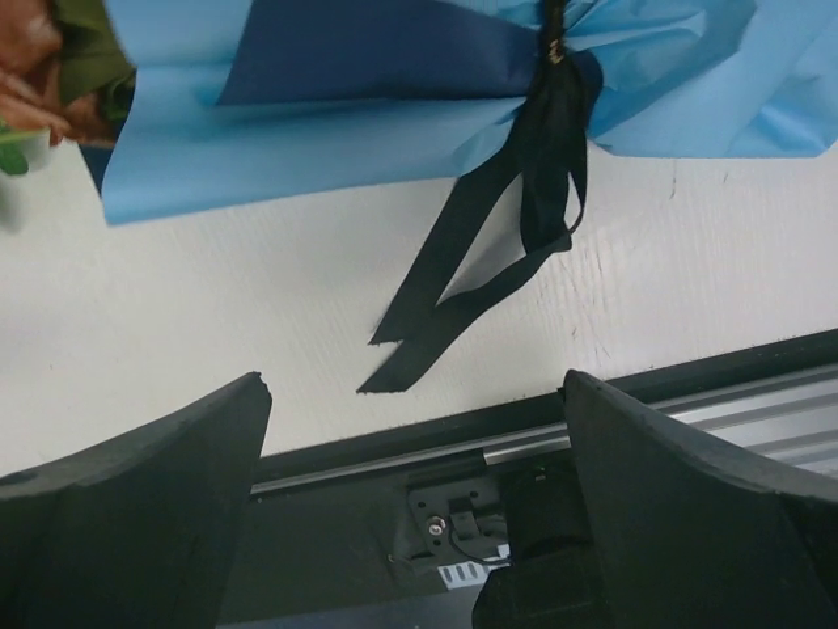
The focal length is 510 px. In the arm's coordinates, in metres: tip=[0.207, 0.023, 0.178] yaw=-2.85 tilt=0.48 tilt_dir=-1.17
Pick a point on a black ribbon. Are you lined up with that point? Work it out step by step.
Black ribbon: at (545, 150)
Where the gripper would land: (436, 240)
Gap right in the picture ~ 0.048 m
Gap up in the picture ~ 0.057 m
Picture right, in the arm's axes = (cos(yaw), sin(yaw)) = (cos(-2.85), sin(-2.85)) = (-0.958, -0.287)
Picture up, in the arm's axes = (-sin(yaw), cos(yaw)) = (0.287, -0.958)
Move = gap right * picture right + gap up * picture up = 0.048 * (-0.958, -0.287) + 0.057 * (0.287, -0.958) = (-0.030, -0.068) m
New position = tip + move = (0.207, 0.023) + (-0.030, -0.068) = (0.177, -0.045) m
Distance to move = sqrt((-0.030)**2 + (-0.068)**2) = 0.074 m
Lined up (within 0.02 m)? 0.074 >= 0.02, so no
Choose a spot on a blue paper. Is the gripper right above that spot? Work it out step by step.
Blue paper: at (711, 77)
Where the gripper would land: (436, 240)
Gap right in the picture ~ 0.100 m
Gap up in the picture ~ 0.083 m
Picture right, in the arm's axes = (cos(yaw), sin(yaw)) = (cos(-2.85), sin(-2.85)) = (-0.958, -0.287)
Picture up, in the arm's axes = (-sin(yaw), cos(yaw)) = (0.287, -0.958)
Move = gap right * picture right + gap up * picture up = 0.100 * (-0.958, -0.287) + 0.083 * (0.287, -0.958) = (-0.072, -0.108) m
New position = tip + move = (0.207, 0.023) + (-0.072, -0.108) = (0.135, -0.085) m
Distance to move = sqrt((-0.072)**2 + (-0.108)**2) = 0.130 m
Lined up (within 0.02 m)? 0.130 >= 0.02, so no
